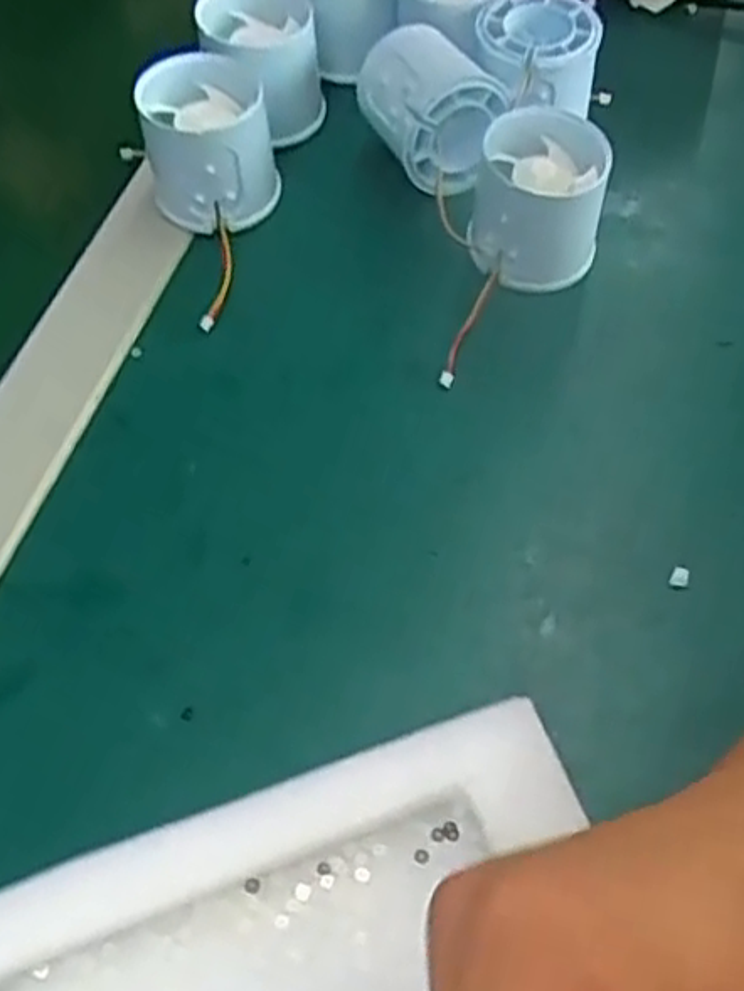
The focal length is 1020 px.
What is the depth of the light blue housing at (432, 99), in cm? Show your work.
Opposite edges: (363, 61), (480, 158)
Actual size ≈ 6.8 cm
Size in pixels = sqrt((480 - 363)^2 + (158 - 61)^2) = 152 px
Distance = focal length * actual size / size in pixels = 1020 * 6.8 / 152 = 45.6 cm
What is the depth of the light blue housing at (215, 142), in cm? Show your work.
Opposite edges: (197, 51), (233, 232)
Actual size ≈ 8.0 cm
Size in pixels = sqrt((233 - 197)^2 + (232 - 51)^2) = 185 px
Distance = focal length * actual size / size in pixels = 1020 * 8.0 / 185 = 44.1 cm
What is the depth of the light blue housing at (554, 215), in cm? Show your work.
Opposite edges: (541, 105), (541, 293)
Actual size ≈ 7.8 cm
Size in pixels = 293 - 105 = 188 px
Distance = focal length * actual size / size in pixels = 1020 * 7.8 / 188 = 42.3 cm
